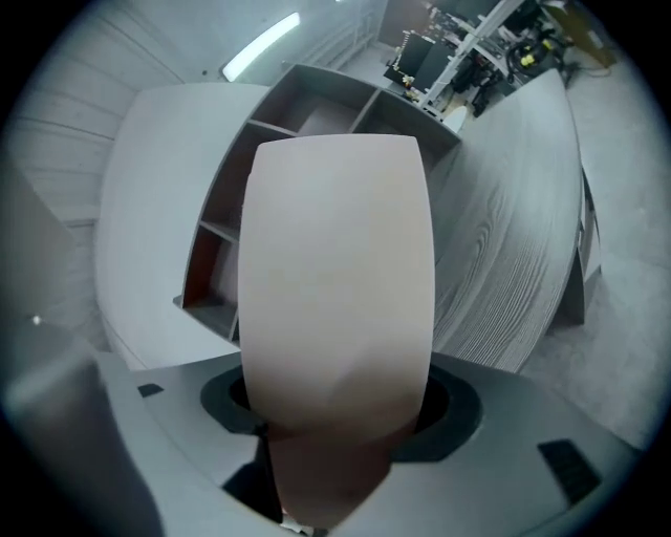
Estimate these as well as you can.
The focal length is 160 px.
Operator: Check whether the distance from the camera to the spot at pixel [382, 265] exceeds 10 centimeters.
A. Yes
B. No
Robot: B
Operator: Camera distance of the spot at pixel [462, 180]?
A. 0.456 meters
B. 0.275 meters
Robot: B
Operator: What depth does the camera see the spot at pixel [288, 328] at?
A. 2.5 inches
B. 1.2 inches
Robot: A
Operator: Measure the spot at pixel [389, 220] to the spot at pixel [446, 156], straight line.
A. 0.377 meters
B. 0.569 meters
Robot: B
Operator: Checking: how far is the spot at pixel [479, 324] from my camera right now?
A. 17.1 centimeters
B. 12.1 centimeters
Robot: A
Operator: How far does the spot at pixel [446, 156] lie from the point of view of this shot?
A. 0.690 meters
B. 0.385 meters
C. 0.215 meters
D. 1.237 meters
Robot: B
